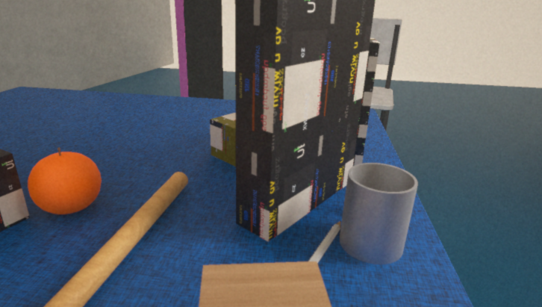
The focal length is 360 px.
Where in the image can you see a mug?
(377, 212)

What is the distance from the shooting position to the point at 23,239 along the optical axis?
406 millimetres

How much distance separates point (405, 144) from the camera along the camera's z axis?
2.577 meters

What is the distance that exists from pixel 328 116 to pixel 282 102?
103 millimetres

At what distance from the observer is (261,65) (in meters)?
0.348

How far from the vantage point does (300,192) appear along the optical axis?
44.6 centimetres

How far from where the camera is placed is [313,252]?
1.329 ft

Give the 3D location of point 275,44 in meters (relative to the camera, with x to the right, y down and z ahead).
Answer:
(0.004, -0.101, 0.331)

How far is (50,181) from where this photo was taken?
41.3cm

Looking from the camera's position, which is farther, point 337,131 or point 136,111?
point 136,111

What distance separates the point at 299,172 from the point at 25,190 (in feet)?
1.302

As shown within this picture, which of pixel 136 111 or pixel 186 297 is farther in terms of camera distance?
pixel 136 111

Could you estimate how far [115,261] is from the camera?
356mm

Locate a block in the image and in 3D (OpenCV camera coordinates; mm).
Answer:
(264, 296), at (-5, 103, 258)

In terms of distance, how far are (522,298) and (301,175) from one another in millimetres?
1268

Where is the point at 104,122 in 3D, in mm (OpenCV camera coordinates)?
(-373, -70, 788)

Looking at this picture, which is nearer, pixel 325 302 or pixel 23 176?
pixel 325 302

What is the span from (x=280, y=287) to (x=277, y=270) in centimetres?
1.9

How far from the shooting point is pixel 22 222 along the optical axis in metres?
0.436
